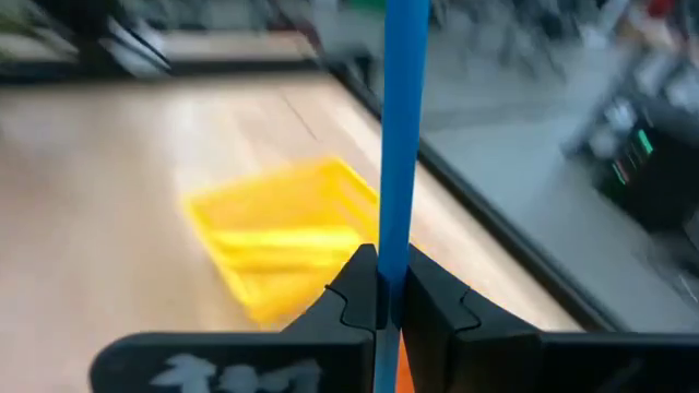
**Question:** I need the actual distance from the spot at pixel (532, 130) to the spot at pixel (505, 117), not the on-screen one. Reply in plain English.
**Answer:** In the real scene, the spot at pixel (532, 130) and the spot at pixel (505, 117) are separated by 0.23 metres, point to point.

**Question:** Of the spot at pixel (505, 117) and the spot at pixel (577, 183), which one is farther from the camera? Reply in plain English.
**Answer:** Of the spot at pixel (577, 183) and the spot at pixel (505, 117), the camera is farther from the spot at pixel (505, 117).

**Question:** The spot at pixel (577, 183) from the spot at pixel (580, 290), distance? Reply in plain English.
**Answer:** From the spot at pixel (577, 183) to the spot at pixel (580, 290) it is 2.21 metres.

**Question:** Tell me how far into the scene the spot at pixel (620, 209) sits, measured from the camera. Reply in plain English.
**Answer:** The camera depth at the spot at pixel (620, 209) is 2.02 metres.

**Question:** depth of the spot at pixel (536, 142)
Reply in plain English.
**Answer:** From where the picture was taken, the spot at pixel (536, 142) is about 2.54 metres away.

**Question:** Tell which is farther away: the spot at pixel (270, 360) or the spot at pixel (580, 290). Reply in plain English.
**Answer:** When the spot at pixel (270, 360) and the spot at pixel (580, 290) are compared by camera distance, the farther is the spot at pixel (580, 290).

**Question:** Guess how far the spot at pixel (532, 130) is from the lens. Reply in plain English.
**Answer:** The camera depth at the spot at pixel (532, 130) is 2.70 metres.

